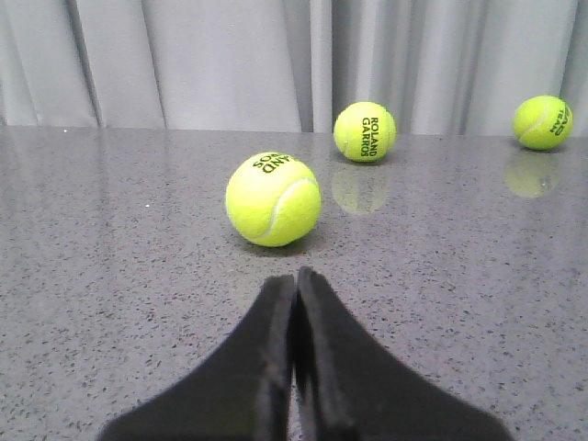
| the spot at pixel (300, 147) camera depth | 0.59 metres. |
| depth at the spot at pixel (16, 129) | 0.68 metres. |
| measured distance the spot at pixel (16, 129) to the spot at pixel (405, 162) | 0.57 metres. |
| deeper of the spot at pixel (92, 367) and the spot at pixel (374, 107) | The spot at pixel (374, 107). |
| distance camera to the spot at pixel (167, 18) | 0.62 metres. |
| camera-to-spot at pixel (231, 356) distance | 0.08 metres. |
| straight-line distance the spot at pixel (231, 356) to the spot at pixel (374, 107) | 0.46 metres. |
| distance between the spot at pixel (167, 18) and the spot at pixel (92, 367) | 0.52 metres. |
